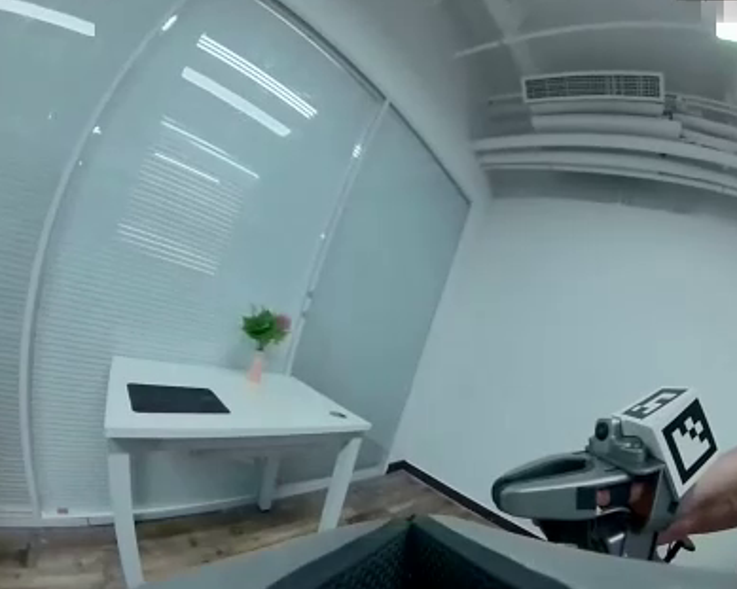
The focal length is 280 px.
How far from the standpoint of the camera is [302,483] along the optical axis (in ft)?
5.103

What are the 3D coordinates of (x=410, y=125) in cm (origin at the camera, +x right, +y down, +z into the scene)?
(24.8, -115.5, 188.8)

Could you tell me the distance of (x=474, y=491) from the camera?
1.649m

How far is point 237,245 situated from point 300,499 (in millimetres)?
1501

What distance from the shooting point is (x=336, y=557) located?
0.059 metres

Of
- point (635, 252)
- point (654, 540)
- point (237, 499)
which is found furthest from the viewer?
point (635, 252)

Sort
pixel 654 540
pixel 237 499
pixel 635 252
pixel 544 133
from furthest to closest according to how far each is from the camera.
pixel 544 133 → pixel 635 252 → pixel 237 499 → pixel 654 540

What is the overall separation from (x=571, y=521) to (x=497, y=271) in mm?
2223

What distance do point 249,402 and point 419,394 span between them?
5.193 ft

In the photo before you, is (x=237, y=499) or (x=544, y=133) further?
(x=544, y=133)

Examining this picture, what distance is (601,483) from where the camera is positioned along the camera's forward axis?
0.135 metres

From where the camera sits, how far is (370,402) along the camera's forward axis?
6.328 ft

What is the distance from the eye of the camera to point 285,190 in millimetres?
1405

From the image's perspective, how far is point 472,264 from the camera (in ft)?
7.623

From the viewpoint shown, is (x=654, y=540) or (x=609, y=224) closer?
(x=654, y=540)

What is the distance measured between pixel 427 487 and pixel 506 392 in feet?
3.578

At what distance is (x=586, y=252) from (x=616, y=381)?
3.189ft

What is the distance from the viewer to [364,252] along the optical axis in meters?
1.776

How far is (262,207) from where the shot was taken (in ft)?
4.406

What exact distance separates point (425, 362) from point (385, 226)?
1.120 m

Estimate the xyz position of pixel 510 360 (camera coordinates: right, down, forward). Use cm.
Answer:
(102.1, 44.8, 185.3)

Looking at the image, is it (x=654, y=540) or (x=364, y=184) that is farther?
(x=364, y=184)

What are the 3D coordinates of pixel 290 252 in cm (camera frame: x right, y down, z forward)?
(-38.5, -21.2, 145.9)
